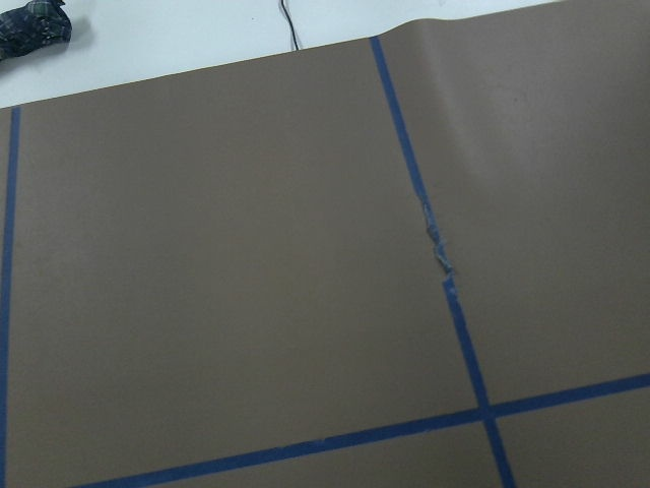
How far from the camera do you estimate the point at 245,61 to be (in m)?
0.52

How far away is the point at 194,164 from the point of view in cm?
47.5

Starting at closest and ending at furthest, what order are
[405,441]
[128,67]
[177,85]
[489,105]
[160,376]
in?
[405,441]
[160,376]
[489,105]
[177,85]
[128,67]

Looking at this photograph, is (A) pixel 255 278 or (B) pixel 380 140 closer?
(A) pixel 255 278

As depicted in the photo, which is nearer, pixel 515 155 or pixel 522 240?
pixel 522 240

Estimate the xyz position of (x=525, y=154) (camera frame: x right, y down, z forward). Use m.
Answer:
(0.192, -0.089, 0.453)

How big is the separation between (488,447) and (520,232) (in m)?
0.19

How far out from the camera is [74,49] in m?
0.68

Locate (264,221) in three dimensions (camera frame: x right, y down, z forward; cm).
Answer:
(-5.8, -2.4, 44.9)

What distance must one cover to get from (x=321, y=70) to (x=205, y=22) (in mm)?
278

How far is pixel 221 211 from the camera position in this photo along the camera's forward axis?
45.5cm

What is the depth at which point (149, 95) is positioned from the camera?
1.671 ft

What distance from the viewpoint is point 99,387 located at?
0.41m

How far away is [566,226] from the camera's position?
42.5 centimetres

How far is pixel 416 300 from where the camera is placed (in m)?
0.41

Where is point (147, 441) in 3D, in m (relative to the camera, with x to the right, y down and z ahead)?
(-0.146, 0.160, 0.387)

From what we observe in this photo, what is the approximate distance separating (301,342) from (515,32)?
39.6 centimetres

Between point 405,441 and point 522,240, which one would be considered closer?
point 405,441

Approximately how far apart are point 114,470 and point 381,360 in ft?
0.77

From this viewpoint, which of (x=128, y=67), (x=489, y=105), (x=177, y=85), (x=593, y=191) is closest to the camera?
(x=593, y=191)

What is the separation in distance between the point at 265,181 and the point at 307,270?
4.01 inches

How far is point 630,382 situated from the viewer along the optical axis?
37.6 cm

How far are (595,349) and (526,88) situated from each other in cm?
26.1
